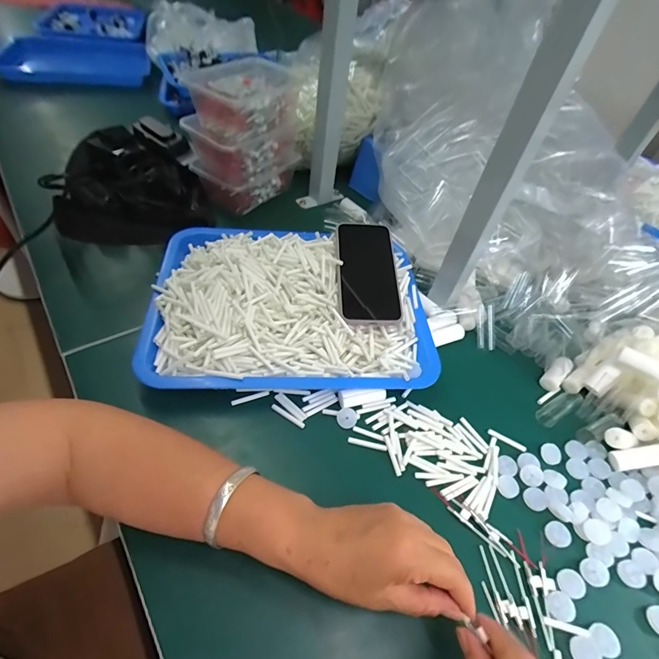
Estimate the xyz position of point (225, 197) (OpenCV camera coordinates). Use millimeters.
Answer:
(-162, -205, 579)

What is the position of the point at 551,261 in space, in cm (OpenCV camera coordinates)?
(34.4, -10.5, 57.8)

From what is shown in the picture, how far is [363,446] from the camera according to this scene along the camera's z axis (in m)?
0.382

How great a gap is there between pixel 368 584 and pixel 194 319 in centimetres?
29.0

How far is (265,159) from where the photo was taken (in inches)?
22.27

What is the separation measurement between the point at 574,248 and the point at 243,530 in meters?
0.571

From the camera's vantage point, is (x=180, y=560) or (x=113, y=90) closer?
(x=180, y=560)

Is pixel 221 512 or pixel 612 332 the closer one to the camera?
pixel 221 512

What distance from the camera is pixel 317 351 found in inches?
16.91

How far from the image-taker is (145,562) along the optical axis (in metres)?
0.286

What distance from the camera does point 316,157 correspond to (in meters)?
0.588

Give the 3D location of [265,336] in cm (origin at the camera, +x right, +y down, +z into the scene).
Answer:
(-7.2, 0.8, 41.6)

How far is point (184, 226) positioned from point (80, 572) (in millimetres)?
418

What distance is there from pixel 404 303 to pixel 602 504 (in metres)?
0.289

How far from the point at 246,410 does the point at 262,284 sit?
0.506 feet

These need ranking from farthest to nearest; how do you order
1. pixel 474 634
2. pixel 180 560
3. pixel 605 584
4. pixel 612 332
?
pixel 612 332 → pixel 605 584 → pixel 180 560 → pixel 474 634

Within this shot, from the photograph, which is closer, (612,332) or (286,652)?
(286,652)

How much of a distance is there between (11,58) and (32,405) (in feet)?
2.748

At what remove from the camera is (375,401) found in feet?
1.353

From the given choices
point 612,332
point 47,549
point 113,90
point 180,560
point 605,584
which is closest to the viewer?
point 180,560

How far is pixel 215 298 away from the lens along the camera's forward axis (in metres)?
0.415

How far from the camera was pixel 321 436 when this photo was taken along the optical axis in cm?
38.7

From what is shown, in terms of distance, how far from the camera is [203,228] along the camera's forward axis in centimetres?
50.9
